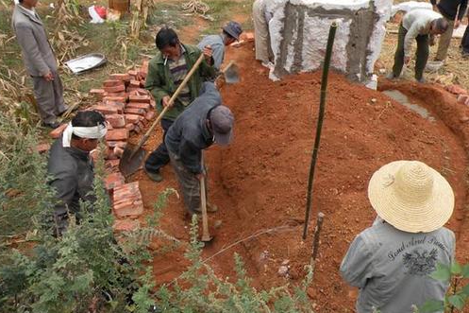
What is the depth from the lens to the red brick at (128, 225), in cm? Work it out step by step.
Opposite edges: (113, 225), (140, 223)
True span parallel to the image plane ≈ 24.3 cm
Apparent span = √((140 - 113)² + (225 - 223)²) = 27 px
Focal length ≈ 460 px
Depth = focal length · true span / apparent span = 460 · 24.3 / 27 = 414.0 cm
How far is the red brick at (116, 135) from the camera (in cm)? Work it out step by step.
Opposite edges: (105, 136), (128, 136)
True span parallel to the image plane ≈ 25.7 cm
Apparent span = 128 - 105 = 23 px
Depth = focal length · true span / apparent span = 460 · 25.7 / 23 = 514.0 cm
